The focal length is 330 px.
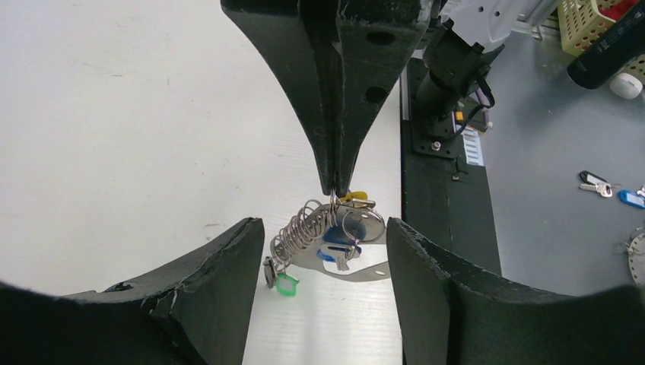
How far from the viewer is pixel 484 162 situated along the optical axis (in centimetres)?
50.0

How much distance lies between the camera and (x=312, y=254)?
225mm

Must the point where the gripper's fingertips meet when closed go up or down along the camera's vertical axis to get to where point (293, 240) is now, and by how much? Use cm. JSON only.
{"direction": "down", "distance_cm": 2.0}

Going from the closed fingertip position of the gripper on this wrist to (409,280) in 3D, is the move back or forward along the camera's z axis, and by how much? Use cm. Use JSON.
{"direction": "back", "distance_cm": 4.3}

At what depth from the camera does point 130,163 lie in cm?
40.4

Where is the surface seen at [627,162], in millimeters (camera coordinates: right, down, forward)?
(510, -38, 554)

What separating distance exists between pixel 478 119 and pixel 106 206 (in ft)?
1.772

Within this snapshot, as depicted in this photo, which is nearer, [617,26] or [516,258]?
[516,258]

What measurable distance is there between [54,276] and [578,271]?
24.89 inches

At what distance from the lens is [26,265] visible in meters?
0.336

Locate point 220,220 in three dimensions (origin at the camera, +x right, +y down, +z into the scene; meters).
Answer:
(-0.126, 0.043, 0.391)

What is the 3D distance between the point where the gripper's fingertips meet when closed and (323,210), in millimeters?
41

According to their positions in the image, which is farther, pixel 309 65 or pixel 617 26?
pixel 617 26

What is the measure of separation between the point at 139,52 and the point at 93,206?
0.803 ft

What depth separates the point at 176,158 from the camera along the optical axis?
417 mm

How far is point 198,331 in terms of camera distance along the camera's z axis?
0.076 meters

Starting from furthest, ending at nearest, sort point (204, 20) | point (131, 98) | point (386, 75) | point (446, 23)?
point (204, 20) → point (131, 98) → point (446, 23) → point (386, 75)

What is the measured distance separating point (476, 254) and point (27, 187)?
0.545 meters

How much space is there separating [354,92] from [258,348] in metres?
0.310

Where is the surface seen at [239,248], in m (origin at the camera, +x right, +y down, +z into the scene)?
(-0.029, 0.021, 0.108)

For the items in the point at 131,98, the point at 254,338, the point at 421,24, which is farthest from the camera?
the point at 131,98

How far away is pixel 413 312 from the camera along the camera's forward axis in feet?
0.335

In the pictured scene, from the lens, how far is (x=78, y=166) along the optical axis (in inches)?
15.43

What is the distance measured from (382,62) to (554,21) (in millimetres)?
833

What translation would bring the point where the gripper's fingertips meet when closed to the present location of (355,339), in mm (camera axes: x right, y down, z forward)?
(33, 150, 209)

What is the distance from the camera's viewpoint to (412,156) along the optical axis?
0.480 meters
